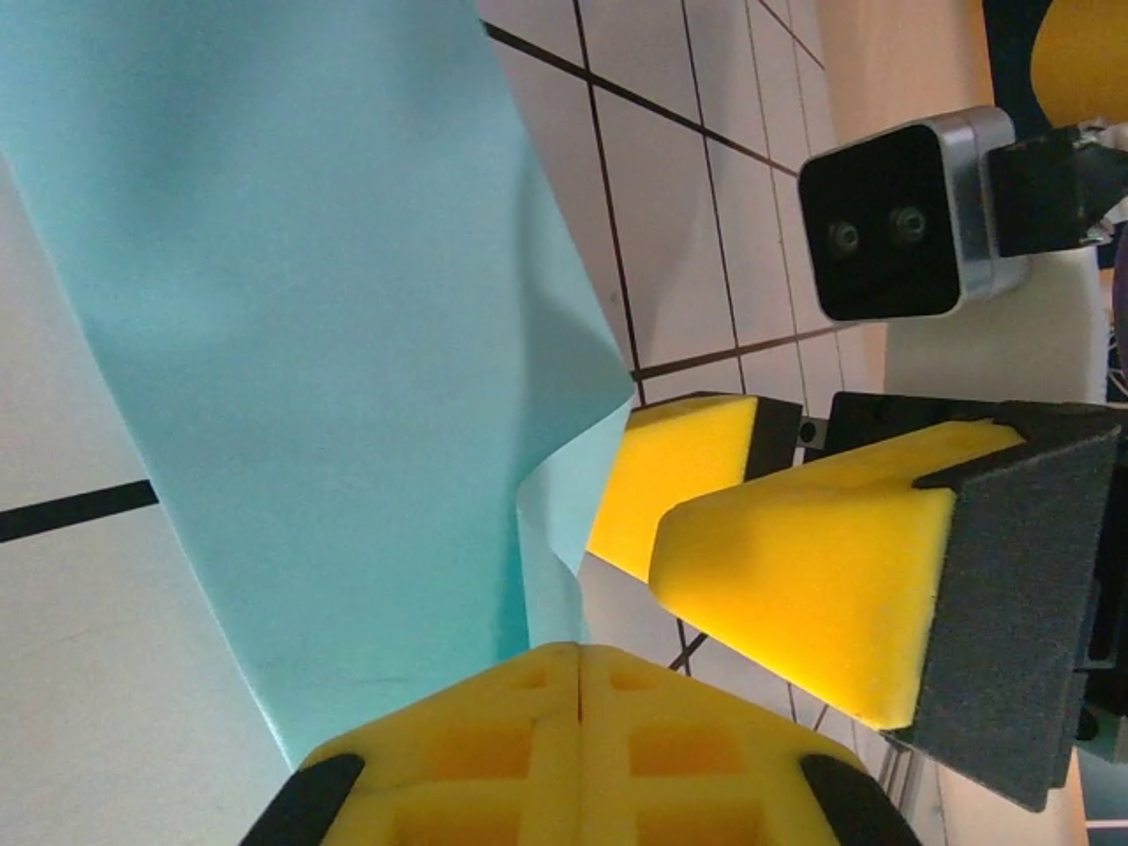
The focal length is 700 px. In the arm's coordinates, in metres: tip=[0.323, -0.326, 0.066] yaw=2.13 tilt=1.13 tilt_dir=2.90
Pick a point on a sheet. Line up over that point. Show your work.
Sheet: pixel (318, 318)
Where the gripper would land: (310, 656)
Offset right in the picture ≈ -0.005 m
Offset up in the picture ≈ 0.062 m
Picture right, in the arm's axes = (cos(yaw), sin(yaw)) = (cos(2.13), sin(2.13)) = (-0.531, 0.848)
Picture up, in the arm's axes = (-sin(yaw), cos(yaw)) = (-0.848, -0.531)
Move = offset right × picture right + offset up × picture up = -0.005 × (-0.531, 0.848) + 0.062 × (-0.848, -0.531) = (-0.050, -0.037) m
Goal = tip + move = (0.323, -0.326) + (-0.050, -0.037) = (0.273, -0.363) m
Length of the move = √((-0.050)² + (-0.037)²) = 0.062 m
Lined up to begin with (within 0.02 m)? 0.062 ≥ 0.02, so no
